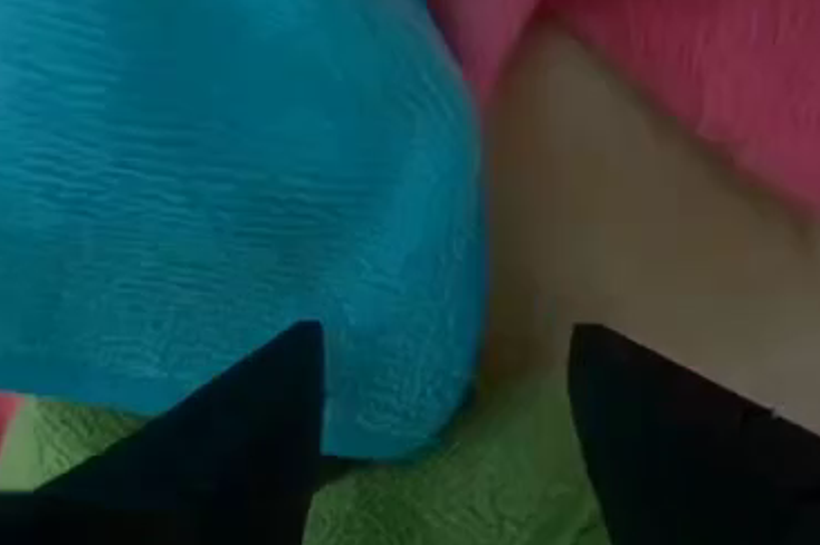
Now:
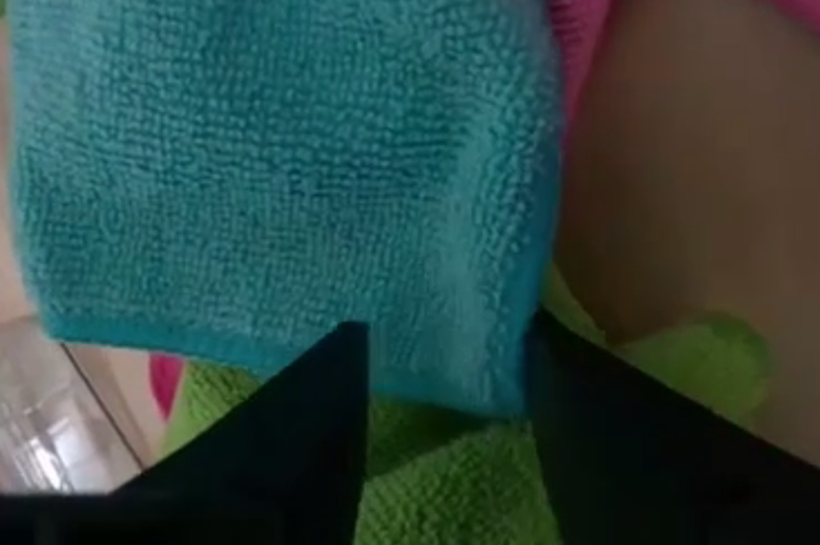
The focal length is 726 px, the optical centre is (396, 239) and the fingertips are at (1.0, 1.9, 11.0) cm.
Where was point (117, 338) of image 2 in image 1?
out of view
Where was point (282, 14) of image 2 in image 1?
[218, 44]
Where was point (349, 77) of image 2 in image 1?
[284, 112]
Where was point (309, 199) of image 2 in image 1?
[230, 237]
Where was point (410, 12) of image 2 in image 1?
[352, 53]
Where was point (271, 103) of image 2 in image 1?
[198, 134]
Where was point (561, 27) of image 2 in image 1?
[469, 90]
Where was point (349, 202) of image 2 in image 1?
[274, 240]
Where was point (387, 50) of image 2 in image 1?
[327, 88]
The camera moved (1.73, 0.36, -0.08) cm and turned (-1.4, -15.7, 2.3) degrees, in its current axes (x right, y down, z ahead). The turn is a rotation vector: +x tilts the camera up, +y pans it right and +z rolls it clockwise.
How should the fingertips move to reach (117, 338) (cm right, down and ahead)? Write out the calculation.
Same point in image 1: out of view, so can't triangulate
Depth by eye ≈ 13.1 cm
Right of the camera = (x - centre x) * depth / focal length = (117 - 396) * 13.1 / 726 = -5.0 cm
Down from the camera = (y - centre y) * depth / focal length = (338 - 239) * 13.1 / 726 = 1.8 cm
From the fingertips = (right, down, depth) - fingertips = (-5.0, 1.8, 13.1) - (1.0, 1.9, 11.0) = (-6.0, -0.1, 2.1) cm
Would closing now pinch that exact spot? no
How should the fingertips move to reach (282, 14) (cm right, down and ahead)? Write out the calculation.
Same point in image 1: (218, 44)
Lens distortion: small
Without the rotation = (218, 44) rotated by (1.4, 15.7, -2.3) degrees = (412, 34)
Parallax in x = 412 - 282 = 130 px
Pixels from centre = 412 - 396 = 16 px
Depth = (focal length * move right - pixels from centre * move ahead) / parallax = (726 * 1.73 - 16 * (-0.08)) / 130 = (1255.98 - (-1.28)) / 130 = 1257.26 / 130 = 9.7 cm
Right of the camera = (x - centre x) * depth / focal length = (282 - 396) * 9.7 / 726 = -1.5 cm
Down from the camera = (y - centre y) * depth / focal length = (14 - 239) * 9.7 / 726 = -3.0 cm
From the fingertips = (right, down, depth) - fingertips = (-1.5, -3.0, 9.7) - (1.0, 1.9, 11.0) = (-2.5, -4.9, -1.3) cm
Would closing now pinch that exact spot? no
